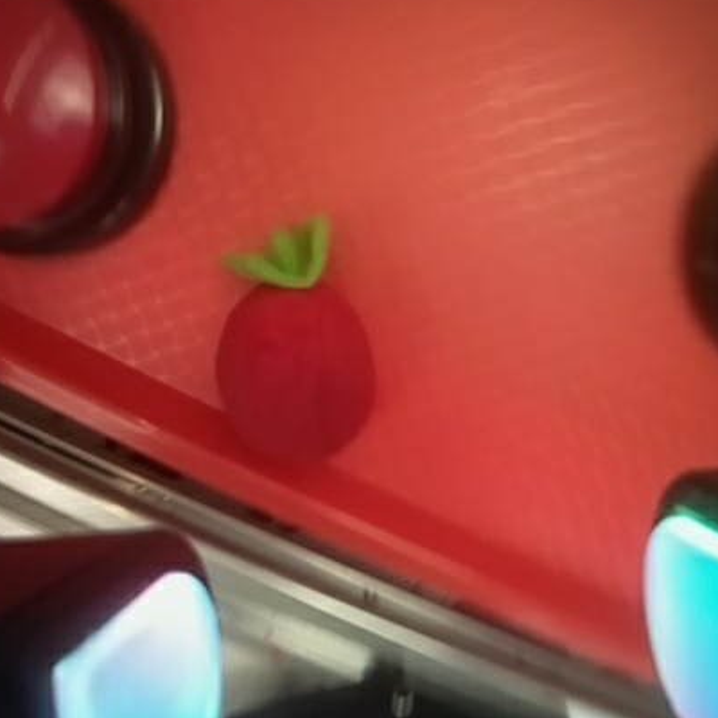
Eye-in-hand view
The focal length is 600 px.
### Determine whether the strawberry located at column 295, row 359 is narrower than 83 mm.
yes

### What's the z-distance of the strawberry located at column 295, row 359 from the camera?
Looks like 0.150 m.

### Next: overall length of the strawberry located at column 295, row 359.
Maybe 0.058 m.

